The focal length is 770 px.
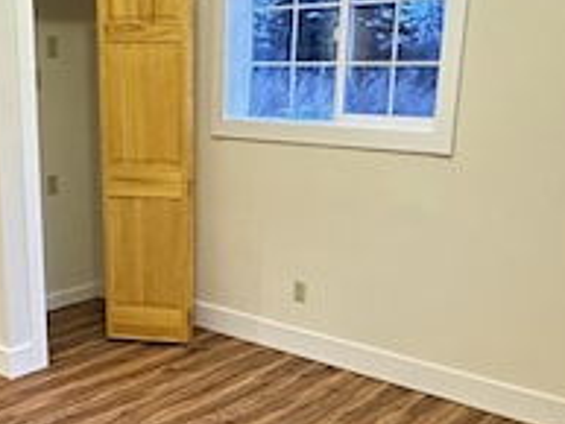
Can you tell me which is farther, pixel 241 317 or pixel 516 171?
pixel 241 317

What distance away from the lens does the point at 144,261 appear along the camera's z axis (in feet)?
13.2

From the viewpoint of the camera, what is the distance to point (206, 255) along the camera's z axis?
4.27 m

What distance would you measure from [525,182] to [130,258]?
197 cm

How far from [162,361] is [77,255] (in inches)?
48.0

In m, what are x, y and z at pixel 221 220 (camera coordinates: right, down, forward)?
(-0.36, 0.06, 4.18)

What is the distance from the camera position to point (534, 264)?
10.7 feet

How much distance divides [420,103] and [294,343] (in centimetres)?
134

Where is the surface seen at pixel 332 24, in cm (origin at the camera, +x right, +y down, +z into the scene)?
(21, -88, 382)

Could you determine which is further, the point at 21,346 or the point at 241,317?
the point at 241,317

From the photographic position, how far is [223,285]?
423 centimetres

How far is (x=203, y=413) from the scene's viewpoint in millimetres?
3239

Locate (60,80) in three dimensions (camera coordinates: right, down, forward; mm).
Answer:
(-1339, -770, 4497)

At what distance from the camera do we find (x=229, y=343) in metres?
4.11

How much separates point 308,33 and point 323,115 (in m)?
0.41

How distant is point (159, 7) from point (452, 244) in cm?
177

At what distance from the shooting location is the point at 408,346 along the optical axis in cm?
362

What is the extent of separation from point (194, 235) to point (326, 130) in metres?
0.99

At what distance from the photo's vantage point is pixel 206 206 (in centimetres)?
421

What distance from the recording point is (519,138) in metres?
3.22
